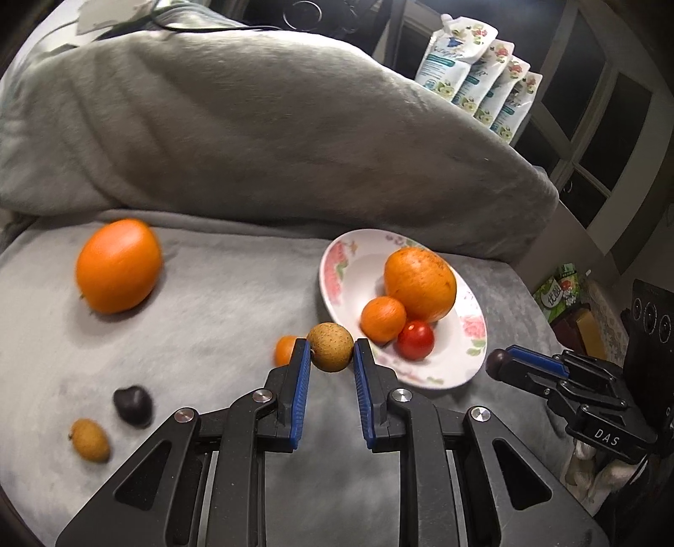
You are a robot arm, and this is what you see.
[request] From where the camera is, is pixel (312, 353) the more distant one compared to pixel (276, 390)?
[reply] yes
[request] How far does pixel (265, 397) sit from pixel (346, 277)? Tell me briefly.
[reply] Around 16.4 cm, point to point.
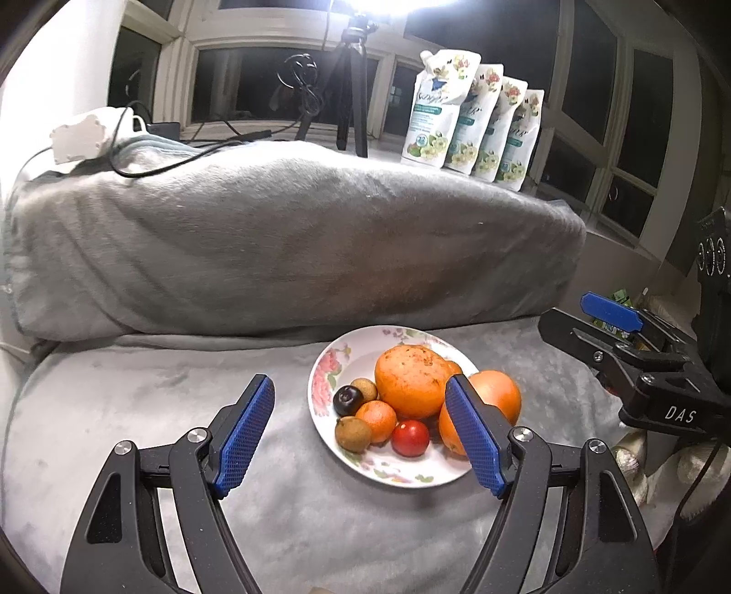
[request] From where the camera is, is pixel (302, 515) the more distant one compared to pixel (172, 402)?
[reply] no
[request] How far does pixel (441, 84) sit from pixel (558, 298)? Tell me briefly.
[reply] Around 43.1 cm, point to point.
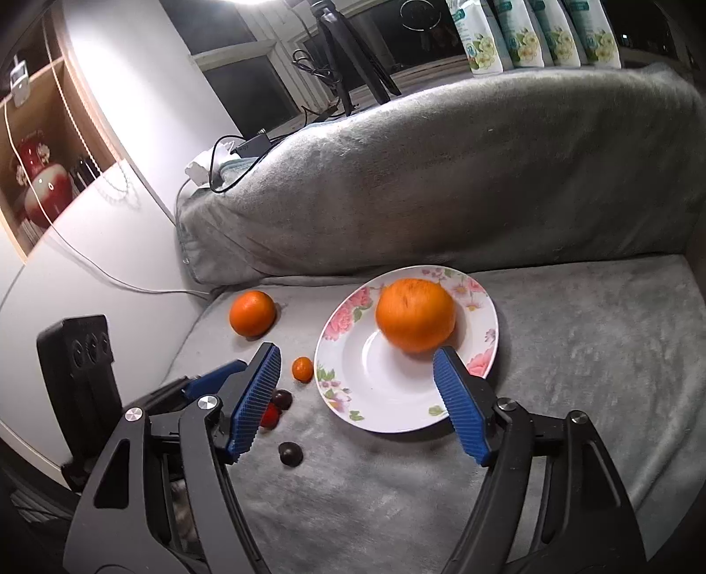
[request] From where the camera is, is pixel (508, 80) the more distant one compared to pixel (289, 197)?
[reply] no
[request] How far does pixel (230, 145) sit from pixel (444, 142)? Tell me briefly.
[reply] Around 37.1 cm, point to point.
